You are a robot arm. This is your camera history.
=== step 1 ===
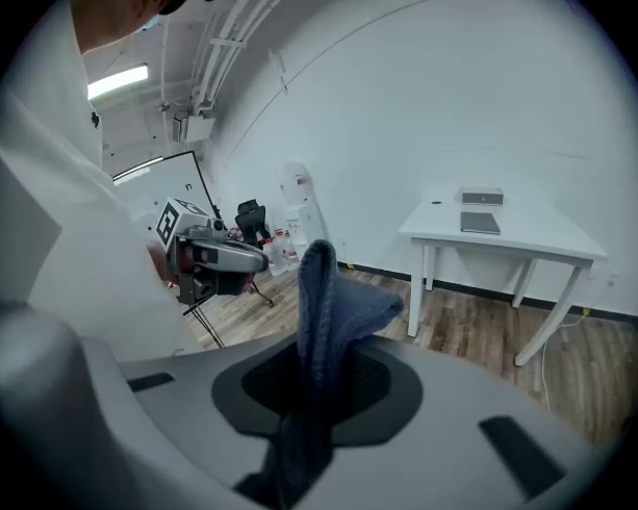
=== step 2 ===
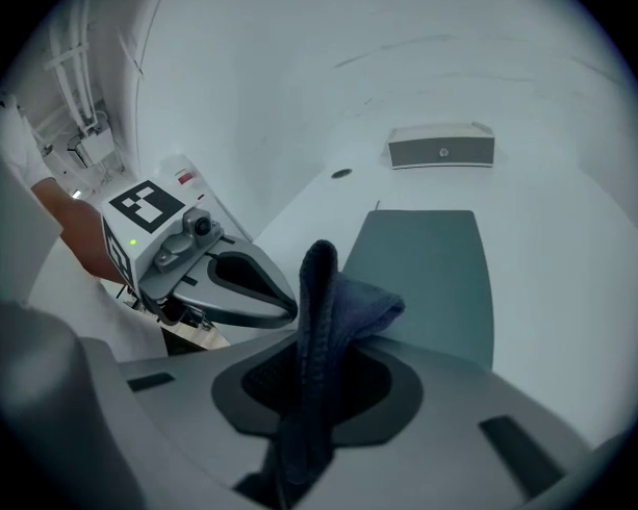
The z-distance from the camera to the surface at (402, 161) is 0.31 m.
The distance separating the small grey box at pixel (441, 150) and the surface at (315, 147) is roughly 0.41 m.
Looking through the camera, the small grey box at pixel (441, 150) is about 0.24 m away.
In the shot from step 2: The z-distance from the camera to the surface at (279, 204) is 0.84 m.
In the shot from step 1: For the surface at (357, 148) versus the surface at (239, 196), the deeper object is the surface at (239, 196).
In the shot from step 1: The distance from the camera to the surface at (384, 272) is 1.43 m.
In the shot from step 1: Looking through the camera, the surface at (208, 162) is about 3.43 m away.
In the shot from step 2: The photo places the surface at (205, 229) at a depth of 0.14 m.
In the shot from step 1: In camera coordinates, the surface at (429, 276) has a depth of 1.05 m.
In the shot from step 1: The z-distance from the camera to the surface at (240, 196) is 2.89 m.
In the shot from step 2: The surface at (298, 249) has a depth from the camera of 0.26 m.
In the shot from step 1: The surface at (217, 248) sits 0.19 m from the camera.
